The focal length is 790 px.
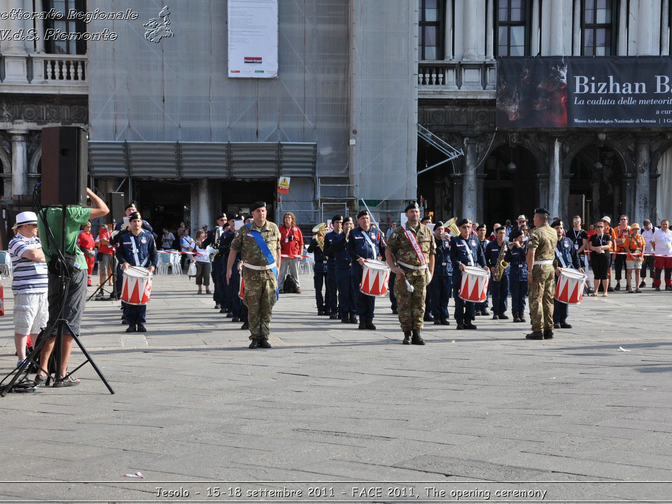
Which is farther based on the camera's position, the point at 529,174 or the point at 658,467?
the point at 529,174

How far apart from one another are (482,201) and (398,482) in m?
25.0

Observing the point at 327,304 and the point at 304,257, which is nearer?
the point at 327,304

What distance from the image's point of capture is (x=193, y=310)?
14.4 metres

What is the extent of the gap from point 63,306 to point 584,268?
1410cm

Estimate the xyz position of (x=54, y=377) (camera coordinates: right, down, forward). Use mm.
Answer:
(-2537, 1134, 7159)

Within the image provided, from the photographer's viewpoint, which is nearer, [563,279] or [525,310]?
[563,279]

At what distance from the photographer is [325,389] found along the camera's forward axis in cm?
686

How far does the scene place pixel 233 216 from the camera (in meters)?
22.3

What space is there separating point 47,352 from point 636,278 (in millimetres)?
15116

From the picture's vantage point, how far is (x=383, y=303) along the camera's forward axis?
16.0 meters

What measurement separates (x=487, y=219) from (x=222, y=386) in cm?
2658

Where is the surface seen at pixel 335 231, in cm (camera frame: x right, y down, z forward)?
(-1, -33, 1273)

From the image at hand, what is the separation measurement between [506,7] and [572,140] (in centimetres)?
551

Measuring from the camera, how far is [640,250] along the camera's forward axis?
19.3 meters

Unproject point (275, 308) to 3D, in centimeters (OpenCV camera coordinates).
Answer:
(-112, 105, 1470)

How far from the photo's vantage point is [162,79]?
83.8 ft

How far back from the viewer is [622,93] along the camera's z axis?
27393 mm

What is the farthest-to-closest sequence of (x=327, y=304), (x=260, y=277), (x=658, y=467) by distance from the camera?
1. (x=327, y=304)
2. (x=260, y=277)
3. (x=658, y=467)

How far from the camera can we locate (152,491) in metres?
4.09

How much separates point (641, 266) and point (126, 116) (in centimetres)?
1620

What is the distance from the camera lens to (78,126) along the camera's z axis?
6644 mm

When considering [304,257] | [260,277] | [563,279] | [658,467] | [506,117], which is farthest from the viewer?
[506,117]
